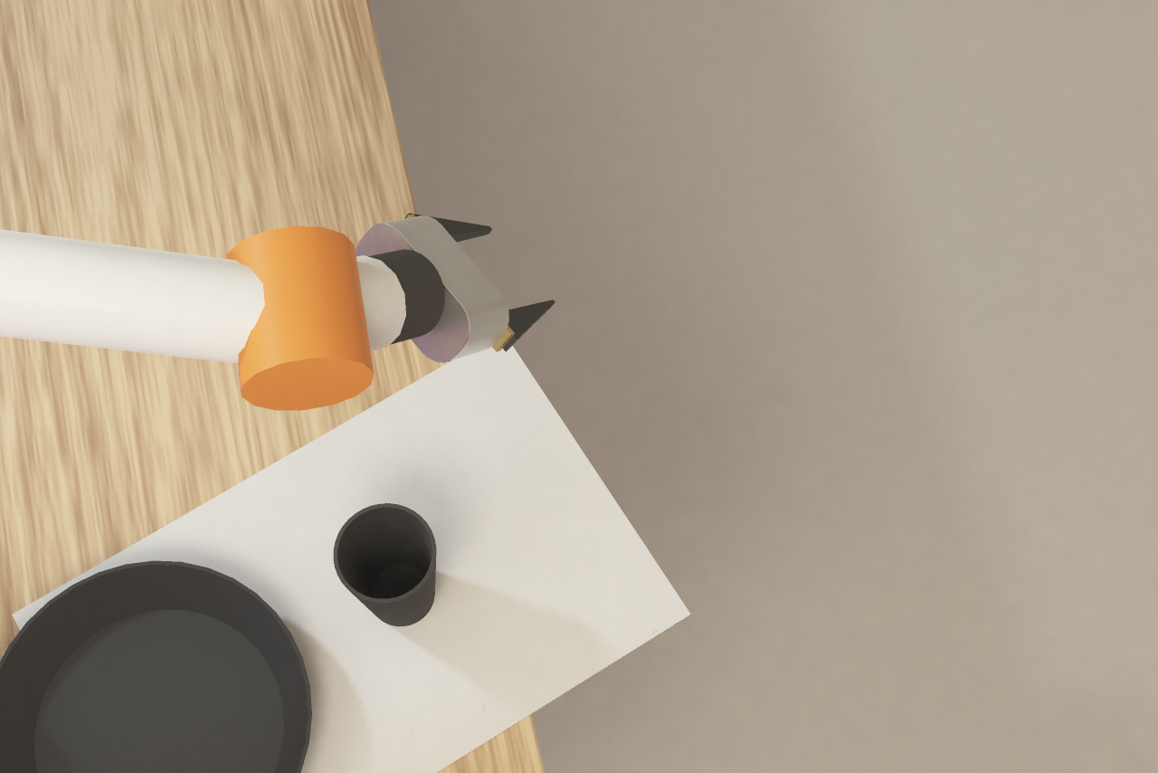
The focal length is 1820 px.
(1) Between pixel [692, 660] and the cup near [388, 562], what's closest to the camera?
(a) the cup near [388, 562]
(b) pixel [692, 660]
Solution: a
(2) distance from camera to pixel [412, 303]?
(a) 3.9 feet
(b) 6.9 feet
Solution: a
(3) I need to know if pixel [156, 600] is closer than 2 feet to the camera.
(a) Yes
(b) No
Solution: b
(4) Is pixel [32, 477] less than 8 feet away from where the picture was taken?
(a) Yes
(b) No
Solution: a
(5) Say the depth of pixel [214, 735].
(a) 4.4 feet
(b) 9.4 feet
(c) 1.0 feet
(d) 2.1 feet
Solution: a
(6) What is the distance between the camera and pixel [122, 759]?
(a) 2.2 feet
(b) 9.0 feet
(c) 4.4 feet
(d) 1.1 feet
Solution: c
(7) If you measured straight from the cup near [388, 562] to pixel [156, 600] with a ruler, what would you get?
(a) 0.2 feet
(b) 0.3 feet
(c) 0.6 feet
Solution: c
